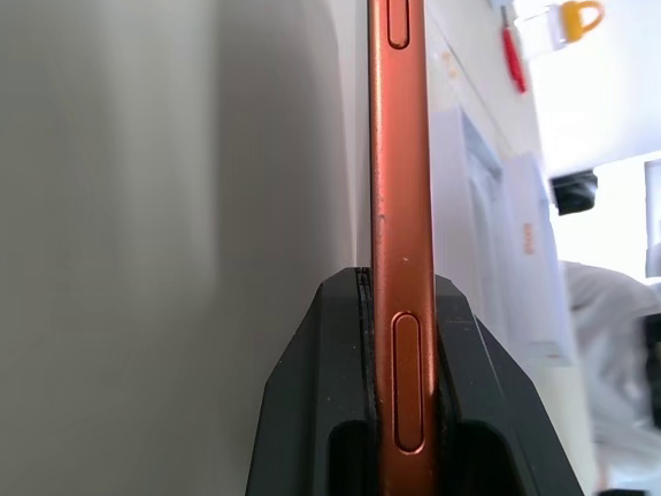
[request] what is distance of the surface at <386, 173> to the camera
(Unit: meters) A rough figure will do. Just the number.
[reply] 0.07
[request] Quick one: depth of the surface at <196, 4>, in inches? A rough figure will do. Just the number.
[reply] 4
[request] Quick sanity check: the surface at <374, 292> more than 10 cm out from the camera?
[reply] No
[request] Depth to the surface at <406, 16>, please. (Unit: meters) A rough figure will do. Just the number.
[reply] 0.08
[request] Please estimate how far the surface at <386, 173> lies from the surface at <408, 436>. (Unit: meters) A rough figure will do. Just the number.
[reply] 0.04
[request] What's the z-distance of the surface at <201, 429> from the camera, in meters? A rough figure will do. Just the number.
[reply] 0.08
